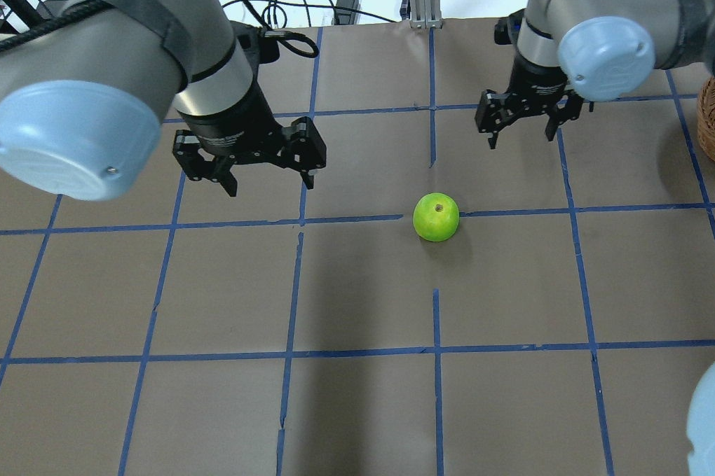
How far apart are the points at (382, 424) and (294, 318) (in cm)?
22.7
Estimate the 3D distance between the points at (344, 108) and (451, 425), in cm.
63.0
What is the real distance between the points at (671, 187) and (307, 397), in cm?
72.1
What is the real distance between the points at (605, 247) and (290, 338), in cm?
55.3
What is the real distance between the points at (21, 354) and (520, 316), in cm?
83.4
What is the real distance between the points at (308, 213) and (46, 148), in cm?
64.6
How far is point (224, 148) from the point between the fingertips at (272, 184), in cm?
13.0
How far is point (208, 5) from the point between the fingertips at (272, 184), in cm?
26.0
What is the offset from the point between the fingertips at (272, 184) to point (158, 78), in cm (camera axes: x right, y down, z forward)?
1.7, -4.4, -28.3
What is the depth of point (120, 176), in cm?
28.5
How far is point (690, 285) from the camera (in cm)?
80.5
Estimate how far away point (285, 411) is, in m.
0.76
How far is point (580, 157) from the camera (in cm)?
91.4
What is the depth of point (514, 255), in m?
0.84
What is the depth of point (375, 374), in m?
0.78
